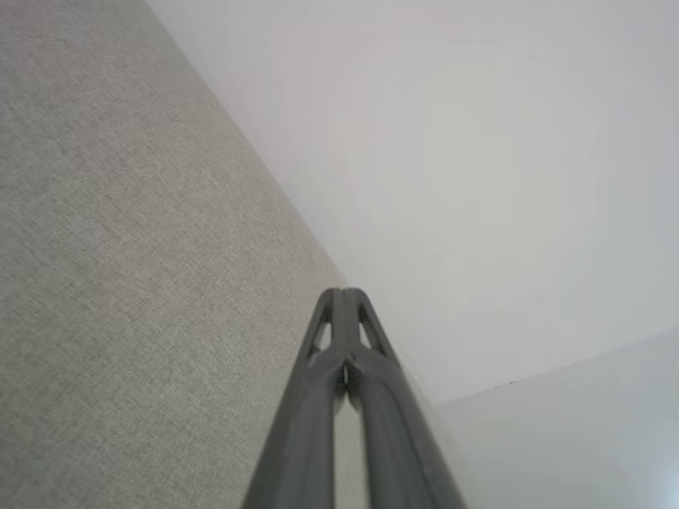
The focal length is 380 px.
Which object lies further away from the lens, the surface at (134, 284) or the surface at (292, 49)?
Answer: That's the surface at (292, 49).
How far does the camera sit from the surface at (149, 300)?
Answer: Roughly 19.9 centimeters from the viewpoint.
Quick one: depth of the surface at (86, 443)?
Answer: It's about 15.3 centimeters away.
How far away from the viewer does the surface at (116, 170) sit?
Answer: Somewhere near 21.9 centimeters.
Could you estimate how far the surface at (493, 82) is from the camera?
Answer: It's roughly 47.0 centimeters from the lens.
